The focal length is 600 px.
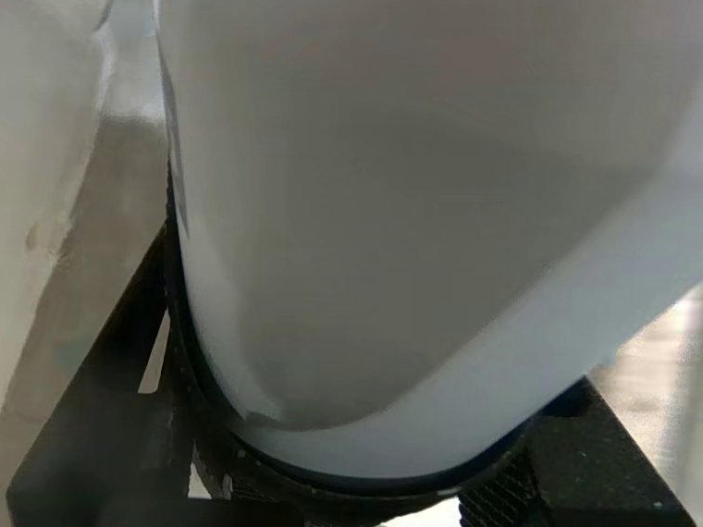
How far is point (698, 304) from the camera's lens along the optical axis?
1.087ft

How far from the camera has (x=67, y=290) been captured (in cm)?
31.7

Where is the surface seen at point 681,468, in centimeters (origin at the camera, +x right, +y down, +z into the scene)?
(16.3, 10.3, 32.7)

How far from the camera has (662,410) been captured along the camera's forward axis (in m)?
0.325

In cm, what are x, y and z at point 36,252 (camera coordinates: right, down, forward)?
(-17.0, -0.6, 30.2)

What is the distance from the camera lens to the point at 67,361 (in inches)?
12.41

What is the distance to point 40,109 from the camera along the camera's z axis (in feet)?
0.970

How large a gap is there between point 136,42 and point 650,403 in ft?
1.120

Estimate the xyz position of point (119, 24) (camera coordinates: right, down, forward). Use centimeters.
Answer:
(-13.7, -14.2, 33.5)

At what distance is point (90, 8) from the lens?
329mm

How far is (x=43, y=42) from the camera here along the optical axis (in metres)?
0.295

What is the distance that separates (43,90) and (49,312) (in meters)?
0.121

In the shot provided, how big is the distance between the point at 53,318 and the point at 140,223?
0.237 ft

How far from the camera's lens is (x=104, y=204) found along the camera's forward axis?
0.327m

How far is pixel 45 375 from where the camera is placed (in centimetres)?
31.0
